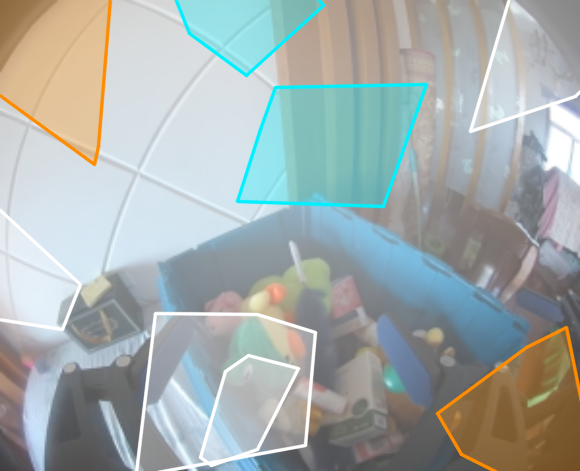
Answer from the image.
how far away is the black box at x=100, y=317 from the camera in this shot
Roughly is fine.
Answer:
Somewhere near 19 inches.
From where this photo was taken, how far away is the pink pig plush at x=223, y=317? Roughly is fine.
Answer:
I'd say 17 inches.
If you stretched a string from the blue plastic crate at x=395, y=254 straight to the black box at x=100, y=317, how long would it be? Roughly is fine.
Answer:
They're about 31 inches apart.
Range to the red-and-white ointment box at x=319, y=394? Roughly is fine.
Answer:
It's about 10 inches away.
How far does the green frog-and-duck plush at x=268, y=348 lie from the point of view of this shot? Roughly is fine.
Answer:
I'd say 10 inches.
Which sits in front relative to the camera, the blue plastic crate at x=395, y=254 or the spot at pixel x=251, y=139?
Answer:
The blue plastic crate at x=395, y=254, it seems.
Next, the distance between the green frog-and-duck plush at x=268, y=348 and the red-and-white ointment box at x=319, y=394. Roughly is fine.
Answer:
It comes to 4 inches.
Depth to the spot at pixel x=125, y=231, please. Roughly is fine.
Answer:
It's 21 inches away.
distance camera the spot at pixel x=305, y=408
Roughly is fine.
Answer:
I'd estimate 9 inches.
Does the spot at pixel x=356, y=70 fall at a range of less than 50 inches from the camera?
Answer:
yes
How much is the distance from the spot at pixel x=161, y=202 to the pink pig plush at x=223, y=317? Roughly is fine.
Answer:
Roughly 15 inches.
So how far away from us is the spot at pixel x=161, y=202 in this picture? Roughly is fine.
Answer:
23 inches.
